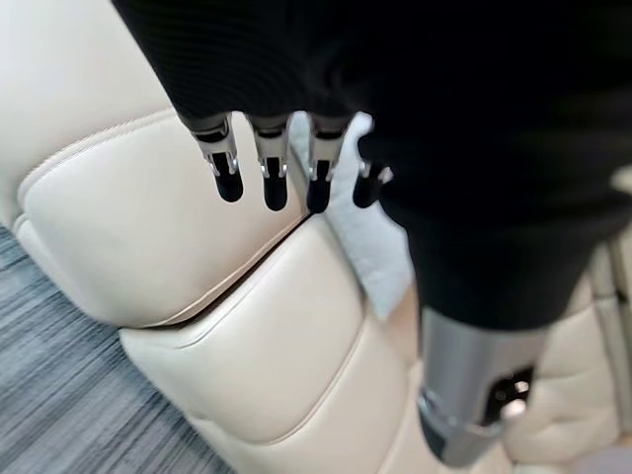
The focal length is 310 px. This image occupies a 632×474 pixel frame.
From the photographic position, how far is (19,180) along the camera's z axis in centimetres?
27.2

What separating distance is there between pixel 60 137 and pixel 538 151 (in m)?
0.354

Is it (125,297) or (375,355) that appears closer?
(125,297)

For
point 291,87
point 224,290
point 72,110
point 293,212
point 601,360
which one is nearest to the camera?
point 291,87

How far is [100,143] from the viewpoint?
28.5 centimetres

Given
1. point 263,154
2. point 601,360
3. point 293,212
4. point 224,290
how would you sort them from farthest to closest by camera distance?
1. point 601,360
2. point 293,212
3. point 224,290
4. point 263,154

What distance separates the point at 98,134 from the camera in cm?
28.4

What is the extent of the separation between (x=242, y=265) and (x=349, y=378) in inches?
9.63

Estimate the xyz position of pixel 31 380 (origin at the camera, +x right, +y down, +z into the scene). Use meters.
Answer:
(-0.475, 0.205, 0.509)

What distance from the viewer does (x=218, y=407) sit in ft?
1.274

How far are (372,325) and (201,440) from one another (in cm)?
48.9

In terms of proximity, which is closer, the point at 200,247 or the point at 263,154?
the point at 263,154

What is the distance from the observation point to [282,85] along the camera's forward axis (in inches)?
2.86

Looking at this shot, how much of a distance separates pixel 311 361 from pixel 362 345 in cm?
11.3

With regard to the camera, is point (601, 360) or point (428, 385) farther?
point (601, 360)

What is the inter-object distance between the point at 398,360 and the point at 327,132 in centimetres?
52.4

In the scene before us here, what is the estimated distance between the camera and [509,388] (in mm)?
64

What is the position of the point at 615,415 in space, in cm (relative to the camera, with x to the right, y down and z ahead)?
(86.5, 47.0, 90.9)

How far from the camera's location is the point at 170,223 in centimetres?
32.0

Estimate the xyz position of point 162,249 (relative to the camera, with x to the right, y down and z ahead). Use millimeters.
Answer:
(-162, -6, 319)

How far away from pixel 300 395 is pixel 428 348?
39.0 cm

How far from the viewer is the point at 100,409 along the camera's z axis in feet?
1.873

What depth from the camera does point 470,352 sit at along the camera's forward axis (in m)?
0.061
